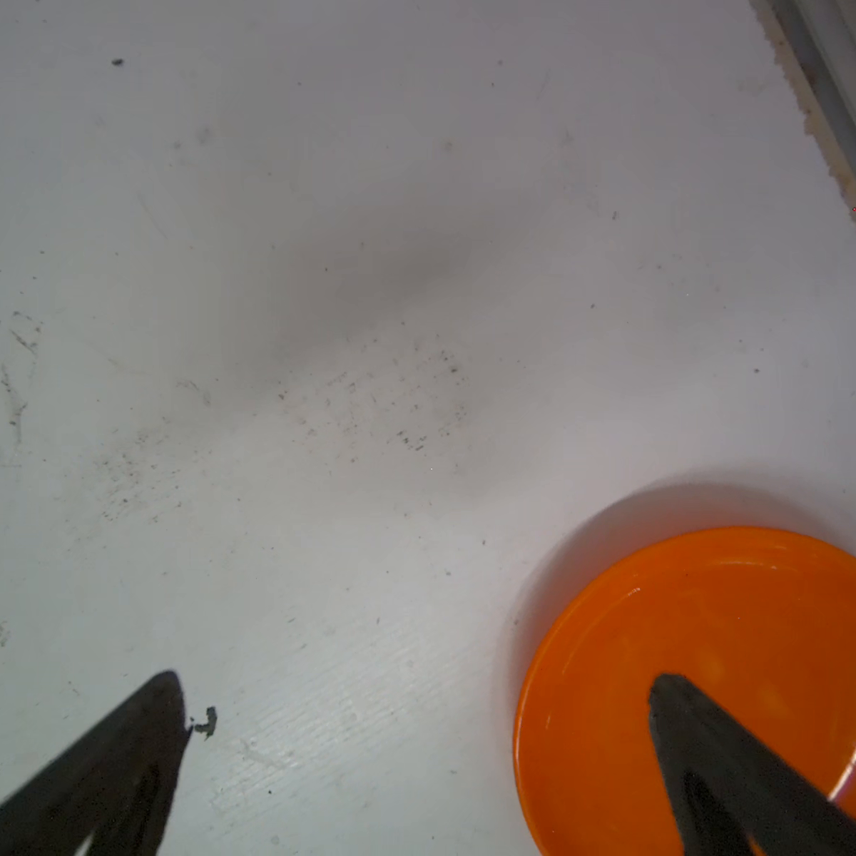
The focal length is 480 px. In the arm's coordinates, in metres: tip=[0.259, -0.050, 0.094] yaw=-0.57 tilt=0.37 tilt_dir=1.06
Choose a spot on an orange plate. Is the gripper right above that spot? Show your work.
Orange plate: pixel (753, 610)
Going straight down, the gripper lands at: (416, 544)
Offset right in the picture ≈ 0.123 m
Offset up in the picture ≈ -0.019 m
Picture right, in the arm's axes = (cos(yaw), sin(yaw)) = (cos(-0.57), sin(-0.57)) = (0.842, -0.540)
Picture up, in the arm's axes = (-sin(yaw), cos(yaw)) = (0.540, 0.842)
Move = offset right * picture right + offset up * picture up = 0.123 * (0.842, -0.540) + (-0.019) * (0.540, 0.842) = (0.093, -0.082) m
Target = tip + move = (0.259, -0.050) + (0.093, -0.082) = (0.352, -0.132) m
Length of the move = sqrt(0.093^2 + (-0.082)^2) = 0.124 m
Lined up (within 0.02 m)? 0.124 >= 0.02, so no
